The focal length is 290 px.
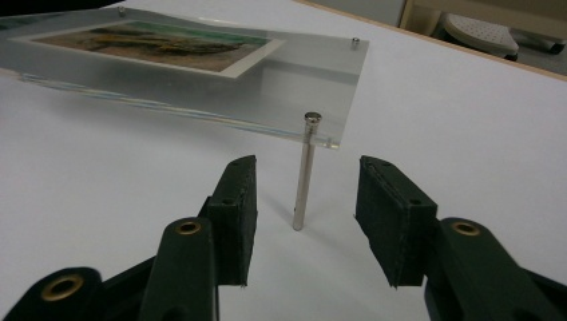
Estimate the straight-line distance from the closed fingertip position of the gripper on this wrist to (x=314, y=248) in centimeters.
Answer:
6.2

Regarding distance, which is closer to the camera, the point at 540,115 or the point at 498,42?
the point at 540,115

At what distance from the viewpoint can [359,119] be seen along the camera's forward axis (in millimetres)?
235

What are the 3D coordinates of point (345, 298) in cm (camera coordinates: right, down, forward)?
(3.1, 6.7, 14.2)

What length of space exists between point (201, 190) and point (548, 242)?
0.205 meters

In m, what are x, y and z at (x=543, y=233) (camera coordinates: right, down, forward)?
(0.151, 0.042, 0.166)

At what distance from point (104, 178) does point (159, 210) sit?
0.165 feet

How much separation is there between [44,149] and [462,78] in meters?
0.362

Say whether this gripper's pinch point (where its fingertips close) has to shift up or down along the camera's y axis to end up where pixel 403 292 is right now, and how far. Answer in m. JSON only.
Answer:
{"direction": "down", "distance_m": 0.057}

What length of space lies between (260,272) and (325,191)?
65 mm

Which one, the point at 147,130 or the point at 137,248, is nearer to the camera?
the point at 137,248

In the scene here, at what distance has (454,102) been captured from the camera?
252 millimetres

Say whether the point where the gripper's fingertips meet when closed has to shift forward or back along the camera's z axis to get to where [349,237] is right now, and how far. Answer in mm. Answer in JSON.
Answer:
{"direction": "forward", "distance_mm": 52}

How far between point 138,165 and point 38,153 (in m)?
0.078

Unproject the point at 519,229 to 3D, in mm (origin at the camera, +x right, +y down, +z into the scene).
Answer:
(138, 40, 168)

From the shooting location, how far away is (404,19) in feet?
3.993

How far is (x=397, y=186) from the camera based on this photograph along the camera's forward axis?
0.081 metres

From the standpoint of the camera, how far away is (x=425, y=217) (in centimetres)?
7.2

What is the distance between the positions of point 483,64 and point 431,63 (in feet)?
0.174

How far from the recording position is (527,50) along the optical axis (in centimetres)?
148.1

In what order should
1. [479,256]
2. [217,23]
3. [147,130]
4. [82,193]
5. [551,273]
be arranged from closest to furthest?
[479,256] → [551,273] → [82,193] → [147,130] → [217,23]

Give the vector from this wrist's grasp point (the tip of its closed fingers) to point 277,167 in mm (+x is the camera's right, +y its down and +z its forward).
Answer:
(-12, -4, 88)

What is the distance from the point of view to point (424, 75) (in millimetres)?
281

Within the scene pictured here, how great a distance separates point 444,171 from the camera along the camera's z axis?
0.198 meters

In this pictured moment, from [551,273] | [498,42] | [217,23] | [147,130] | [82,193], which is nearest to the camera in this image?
[551,273]

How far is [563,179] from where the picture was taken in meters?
0.193

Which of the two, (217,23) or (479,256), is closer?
(479,256)
